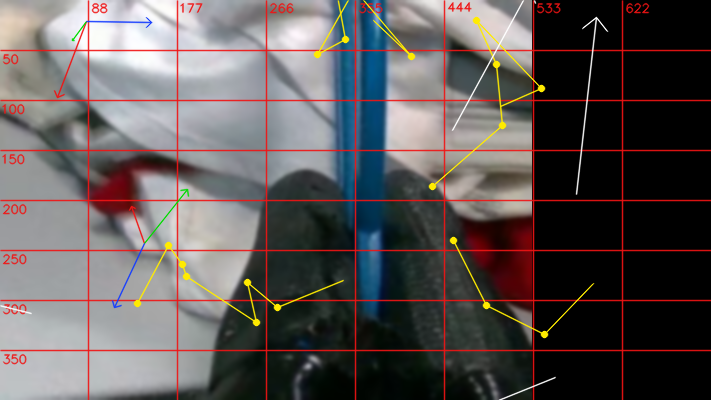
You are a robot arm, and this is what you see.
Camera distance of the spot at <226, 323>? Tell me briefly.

That's 68 mm.

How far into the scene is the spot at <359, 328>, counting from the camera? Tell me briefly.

About 61 mm.

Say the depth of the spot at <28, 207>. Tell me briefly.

343 mm.

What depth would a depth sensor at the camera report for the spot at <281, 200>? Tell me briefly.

Approximately 83 mm.

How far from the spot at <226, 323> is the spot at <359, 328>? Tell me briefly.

Just about 16 mm.

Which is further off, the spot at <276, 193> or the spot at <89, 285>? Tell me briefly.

The spot at <89, 285> is more distant.

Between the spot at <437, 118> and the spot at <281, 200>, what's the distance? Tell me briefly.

My estimate is 208 mm.

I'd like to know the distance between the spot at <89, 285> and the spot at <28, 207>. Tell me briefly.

Estimated: 80 mm.

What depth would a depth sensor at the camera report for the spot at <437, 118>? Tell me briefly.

The spot at <437, 118> sits about 271 mm away.

